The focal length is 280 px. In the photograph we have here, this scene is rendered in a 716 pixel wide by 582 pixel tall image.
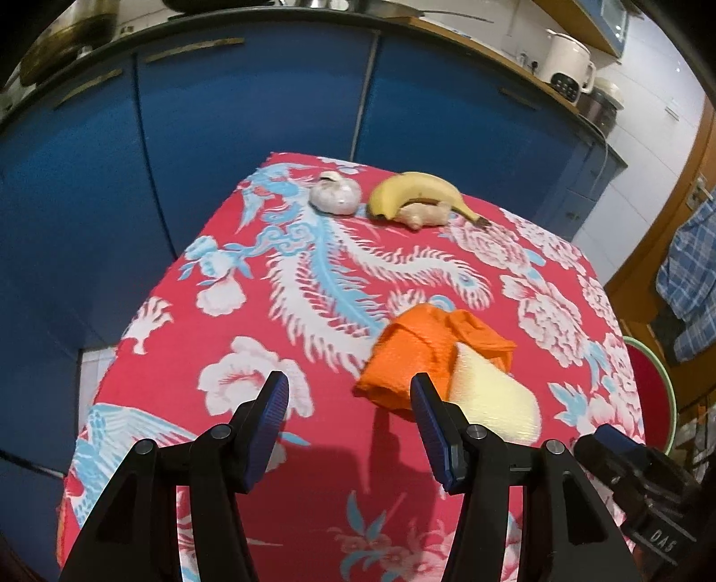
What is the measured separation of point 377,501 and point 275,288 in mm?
167

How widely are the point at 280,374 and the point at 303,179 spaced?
0.935 feet

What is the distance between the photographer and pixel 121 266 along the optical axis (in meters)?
0.443

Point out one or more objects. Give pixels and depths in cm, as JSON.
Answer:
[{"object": "crumpled orange bag", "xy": [420, 353], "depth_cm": 15.0}, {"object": "pale yellow sponge", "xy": [492, 403], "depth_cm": 13.6}, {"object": "garlic bulb", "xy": [336, 197], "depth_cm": 25.9}, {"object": "banana", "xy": [415, 192], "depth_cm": 30.8}, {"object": "red floral tablecloth", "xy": [268, 313], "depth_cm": 19.5}]

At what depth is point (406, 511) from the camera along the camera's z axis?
12.6 cm

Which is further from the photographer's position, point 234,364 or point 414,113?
point 414,113

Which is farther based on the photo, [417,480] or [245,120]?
[245,120]

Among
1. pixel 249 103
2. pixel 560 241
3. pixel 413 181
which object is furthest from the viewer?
pixel 560 241

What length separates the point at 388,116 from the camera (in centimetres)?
41.9

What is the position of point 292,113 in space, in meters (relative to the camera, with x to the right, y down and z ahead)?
(-0.098, -0.320, 0.369)

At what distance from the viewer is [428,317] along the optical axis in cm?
16.9

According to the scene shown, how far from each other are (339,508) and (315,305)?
14.2cm

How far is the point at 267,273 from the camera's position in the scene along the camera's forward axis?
218 mm

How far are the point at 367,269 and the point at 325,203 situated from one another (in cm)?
8.6

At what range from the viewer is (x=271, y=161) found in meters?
0.357

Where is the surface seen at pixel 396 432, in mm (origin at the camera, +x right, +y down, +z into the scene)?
(28, 78, 157)

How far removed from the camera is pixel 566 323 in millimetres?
246

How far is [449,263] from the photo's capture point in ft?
0.864
